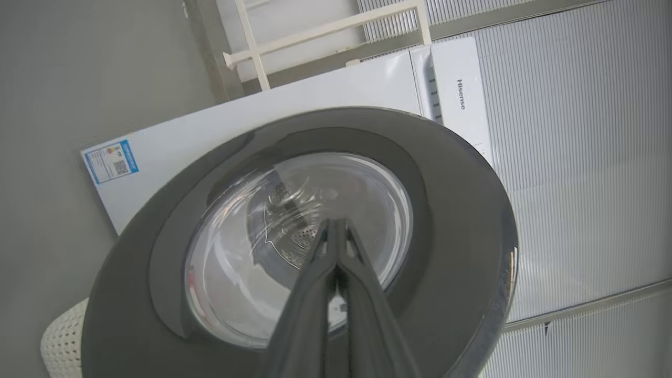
Where along the depth axis is the spot at x=93, y=270, counting from the camera?
(A) 514 millimetres
(B) 1107 millimetres
(A) 514 millimetres
Can you estimate how far the spot at x=93, y=270 is from the spot at x=116, y=220?
(A) 115 millimetres
(B) 188 millimetres
(A) 115 millimetres
The spot at x=116, y=220 closer than 1000 millimetres to the lens?
(A) Yes
(B) No
(A) Yes
